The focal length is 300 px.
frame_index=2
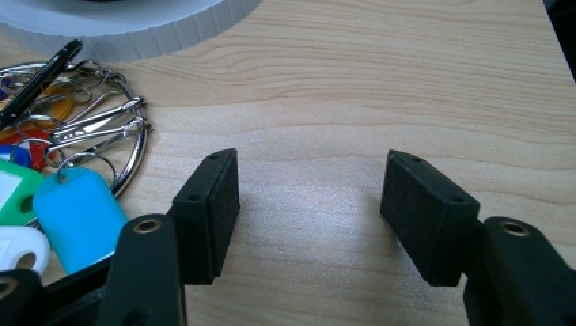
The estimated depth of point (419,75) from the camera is 141 mm.
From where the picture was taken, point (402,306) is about 93 mm away.
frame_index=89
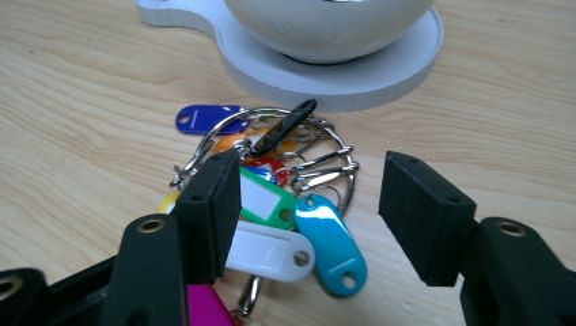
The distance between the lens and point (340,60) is 178 mm.
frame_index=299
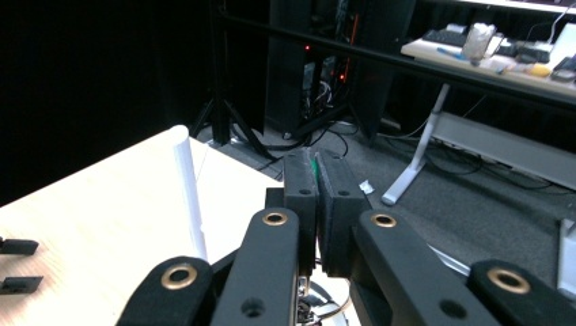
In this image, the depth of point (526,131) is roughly 1514 mm.
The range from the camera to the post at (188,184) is 291 mm.
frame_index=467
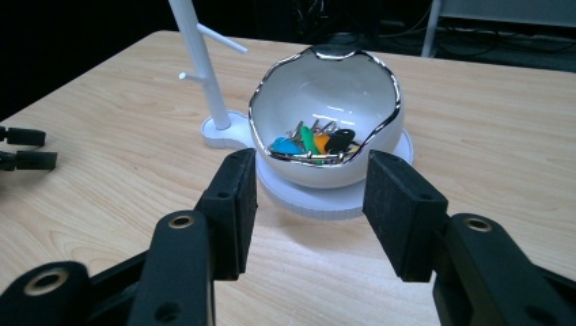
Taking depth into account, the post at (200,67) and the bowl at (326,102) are 140 mm apart.
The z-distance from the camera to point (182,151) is 375 mm.
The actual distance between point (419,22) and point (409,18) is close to 125 mm.
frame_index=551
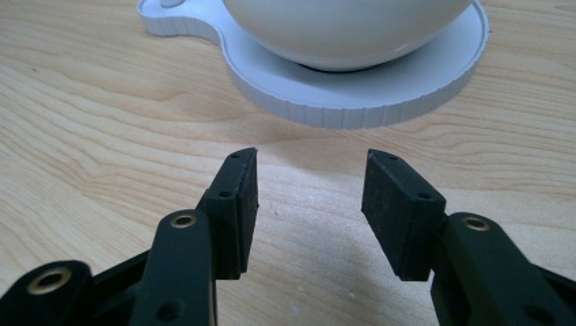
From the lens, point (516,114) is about 152 mm away.
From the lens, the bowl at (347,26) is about 114 mm away.
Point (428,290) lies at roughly 112 mm from the camera.
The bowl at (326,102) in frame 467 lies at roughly 312 mm from the camera.
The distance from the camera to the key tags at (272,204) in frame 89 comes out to 144 mm.
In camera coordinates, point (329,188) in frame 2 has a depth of 113 mm.
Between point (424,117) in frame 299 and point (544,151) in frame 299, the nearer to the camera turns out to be point (544,151) in frame 299.
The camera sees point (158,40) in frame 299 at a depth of 1155 mm.
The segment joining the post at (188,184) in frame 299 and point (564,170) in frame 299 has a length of 1633 mm.
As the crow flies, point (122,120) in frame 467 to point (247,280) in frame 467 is 341 mm.
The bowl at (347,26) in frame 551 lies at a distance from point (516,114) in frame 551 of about 107 mm.
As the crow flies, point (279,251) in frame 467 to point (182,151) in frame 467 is 194 mm.
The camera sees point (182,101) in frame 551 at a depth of 189 mm.
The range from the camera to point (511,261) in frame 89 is 55 mm.
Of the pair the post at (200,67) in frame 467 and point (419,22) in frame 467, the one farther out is point (419,22) in frame 467.
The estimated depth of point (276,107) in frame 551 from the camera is 166 mm.
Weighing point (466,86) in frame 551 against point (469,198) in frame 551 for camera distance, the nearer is point (469,198) in frame 551.
